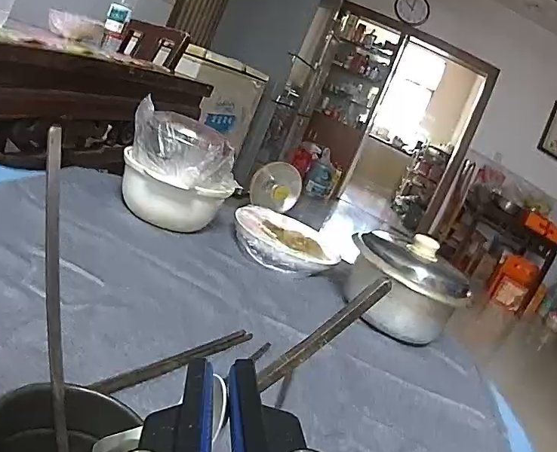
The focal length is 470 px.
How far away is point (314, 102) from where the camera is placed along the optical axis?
4409mm

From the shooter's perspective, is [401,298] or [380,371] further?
[401,298]

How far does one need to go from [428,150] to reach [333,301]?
14.914 ft

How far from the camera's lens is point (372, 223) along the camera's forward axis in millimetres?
4490

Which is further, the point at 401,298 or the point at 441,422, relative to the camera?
the point at 401,298

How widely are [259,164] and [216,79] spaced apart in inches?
52.21

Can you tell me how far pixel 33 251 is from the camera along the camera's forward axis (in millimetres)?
462

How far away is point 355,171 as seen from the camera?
5256 millimetres

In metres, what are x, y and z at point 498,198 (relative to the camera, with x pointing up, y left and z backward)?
(0.264, -1.999, -3.867)

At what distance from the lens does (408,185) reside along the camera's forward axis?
5.03 meters

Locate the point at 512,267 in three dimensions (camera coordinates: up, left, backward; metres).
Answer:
(-0.344, -2.151, -3.859)

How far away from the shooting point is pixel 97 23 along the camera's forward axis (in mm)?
1027

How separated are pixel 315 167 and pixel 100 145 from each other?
147.78 inches

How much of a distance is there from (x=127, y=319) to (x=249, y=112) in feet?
8.29

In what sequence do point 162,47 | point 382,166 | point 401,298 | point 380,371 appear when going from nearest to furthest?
point 380,371 → point 401,298 → point 162,47 → point 382,166

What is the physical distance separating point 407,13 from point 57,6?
375.3 centimetres

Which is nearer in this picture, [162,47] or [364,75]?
[162,47]

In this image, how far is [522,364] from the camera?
2.70m

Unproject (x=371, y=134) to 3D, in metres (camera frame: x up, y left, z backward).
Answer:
(1.019, -1.053, -5.058)

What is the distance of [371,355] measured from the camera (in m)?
0.58

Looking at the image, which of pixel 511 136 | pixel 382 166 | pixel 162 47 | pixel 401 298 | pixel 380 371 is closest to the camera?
pixel 380 371

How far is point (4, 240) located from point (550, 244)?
4298 millimetres

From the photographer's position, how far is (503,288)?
12.686 ft
